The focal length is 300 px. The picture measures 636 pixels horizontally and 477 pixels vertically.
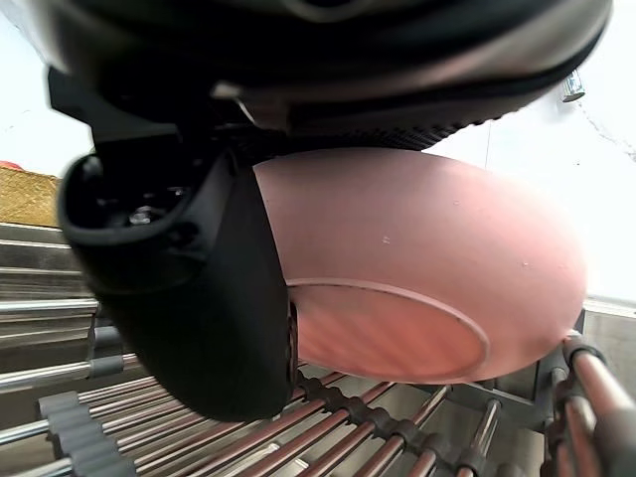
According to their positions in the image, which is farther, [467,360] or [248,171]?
[467,360]

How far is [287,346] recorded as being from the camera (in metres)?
0.081

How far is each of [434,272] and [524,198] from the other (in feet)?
0.130

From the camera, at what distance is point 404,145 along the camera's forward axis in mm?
82

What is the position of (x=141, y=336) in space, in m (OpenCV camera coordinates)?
(-0.033, 0.017, 0.053)

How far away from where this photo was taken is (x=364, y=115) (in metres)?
0.059

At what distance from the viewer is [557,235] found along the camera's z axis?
10.2 cm

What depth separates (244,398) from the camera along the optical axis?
0.074 m

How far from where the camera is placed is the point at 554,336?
4.59 inches

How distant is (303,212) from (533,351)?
4.27 inches

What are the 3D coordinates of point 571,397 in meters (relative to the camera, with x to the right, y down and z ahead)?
(0.110, 0.069, 0.132)

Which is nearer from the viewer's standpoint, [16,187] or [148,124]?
[148,124]

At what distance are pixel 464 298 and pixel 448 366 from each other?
51 mm

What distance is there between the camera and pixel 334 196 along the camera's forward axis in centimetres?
9.2

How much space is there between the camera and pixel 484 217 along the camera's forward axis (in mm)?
94

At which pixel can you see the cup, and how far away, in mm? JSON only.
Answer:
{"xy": [428, 269], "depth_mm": 94}

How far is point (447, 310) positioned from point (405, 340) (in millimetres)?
40

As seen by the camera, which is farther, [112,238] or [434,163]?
[434,163]
